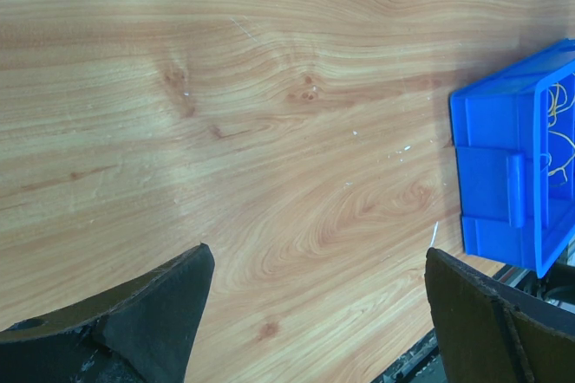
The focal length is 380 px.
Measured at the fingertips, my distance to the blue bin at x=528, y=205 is 28.7 cm.
